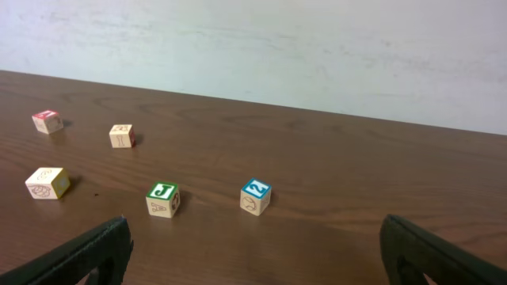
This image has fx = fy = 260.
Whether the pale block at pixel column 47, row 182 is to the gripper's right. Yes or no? no
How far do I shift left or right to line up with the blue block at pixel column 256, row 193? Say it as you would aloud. right: five millimetres
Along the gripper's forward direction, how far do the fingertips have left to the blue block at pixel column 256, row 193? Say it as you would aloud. one hundred ninety-four millimetres
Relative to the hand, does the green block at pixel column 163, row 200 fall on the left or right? left
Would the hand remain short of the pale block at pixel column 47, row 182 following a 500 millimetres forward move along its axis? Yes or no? no
